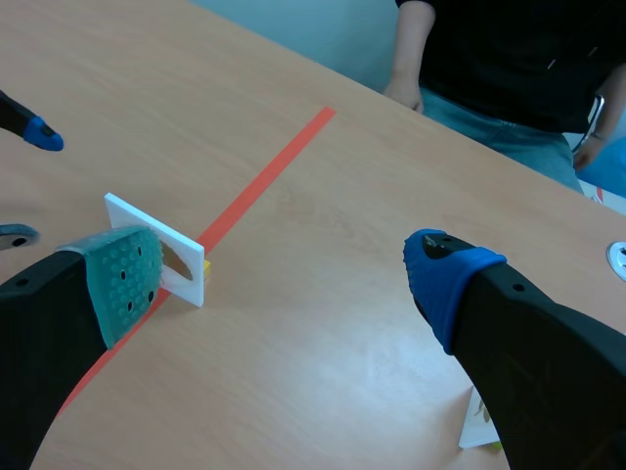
Prompt: I want to know how far the card at pixel <190, 250> is from the spot at <178, 428>.
a. 11.7 inches b. 8.1 inches c. 3.9 inches d. 5.6 inches
Response: d

Prompt: I want to know how far the spot at <419, 69> is from the spot at <75, 296>.
a. 8.4 inches b. 60.2 inches c. 16.2 inches d. 31.3 inches
Response: d

Prompt: I want to know how far the spot at <496, 276> is from the spot at <299, 372>.
a. 5.3 inches b. 3.7 inches c. 7.7 inches d. 11.3 inches
Response: d

Prompt: I want to know how far the spot at <379, 420> is from the spot at <41, 226>.
a. 126.0 inches b. 29.9 inches c. 14.6 inches d. 61.4 inches
Response: c

Prompt: Which is the closer of the two, the spot at <41, 226> or the spot at <496, 276>?
a. the spot at <41, 226> b. the spot at <496, 276>
Response: b

Prompt: Which of the spot at <75, 296> or the spot at <379, 420> is the shorter distance from the camera?
a. the spot at <75, 296> b. the spot at <379, 420>
Response: a

